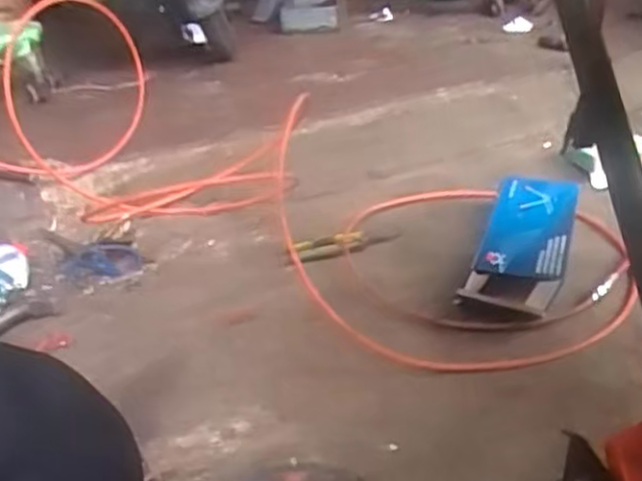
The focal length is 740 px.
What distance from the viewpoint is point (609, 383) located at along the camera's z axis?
86.1 cm

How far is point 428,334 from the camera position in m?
0.99

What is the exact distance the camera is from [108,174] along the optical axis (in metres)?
1.46

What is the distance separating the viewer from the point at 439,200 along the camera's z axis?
4.457 feet

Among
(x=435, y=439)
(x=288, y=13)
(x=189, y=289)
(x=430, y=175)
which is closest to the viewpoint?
(x=435, y=439)

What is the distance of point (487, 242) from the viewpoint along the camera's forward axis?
105.5 cm

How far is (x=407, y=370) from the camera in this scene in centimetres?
91.9

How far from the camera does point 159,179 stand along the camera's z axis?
4.756 ft

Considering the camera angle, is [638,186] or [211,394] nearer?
[638,186]

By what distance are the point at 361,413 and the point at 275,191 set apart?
0.56 metres

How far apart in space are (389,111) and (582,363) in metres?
0.96

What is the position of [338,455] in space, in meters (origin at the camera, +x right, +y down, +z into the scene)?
(0.020, 0.239, 0.799)

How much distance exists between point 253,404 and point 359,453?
0.498 feet

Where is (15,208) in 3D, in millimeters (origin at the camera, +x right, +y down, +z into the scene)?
(-534, -51, 1350)

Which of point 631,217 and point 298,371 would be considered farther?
point 298,371

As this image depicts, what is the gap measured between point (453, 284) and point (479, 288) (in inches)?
1.47

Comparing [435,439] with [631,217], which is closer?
[631,217]

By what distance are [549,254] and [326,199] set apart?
494 mm

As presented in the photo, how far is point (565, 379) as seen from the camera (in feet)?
2.86

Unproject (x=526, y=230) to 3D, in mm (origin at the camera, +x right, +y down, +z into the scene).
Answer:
(302, -13, 1081)

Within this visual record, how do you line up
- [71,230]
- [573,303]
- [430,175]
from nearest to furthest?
[573,303] < [71,230] < [430,175]

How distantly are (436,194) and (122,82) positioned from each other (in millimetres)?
1018

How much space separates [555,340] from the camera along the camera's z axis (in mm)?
953
